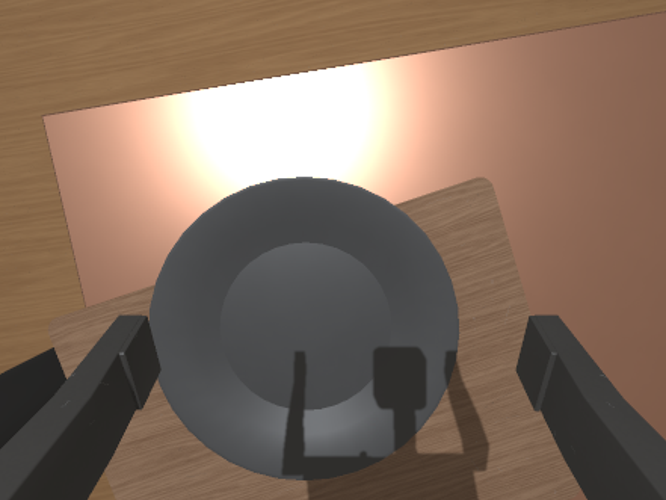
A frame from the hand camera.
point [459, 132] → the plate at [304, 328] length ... 0.22 m
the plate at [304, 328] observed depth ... 0.41 m
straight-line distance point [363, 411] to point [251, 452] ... 0.10 m
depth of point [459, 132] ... 0.40 m
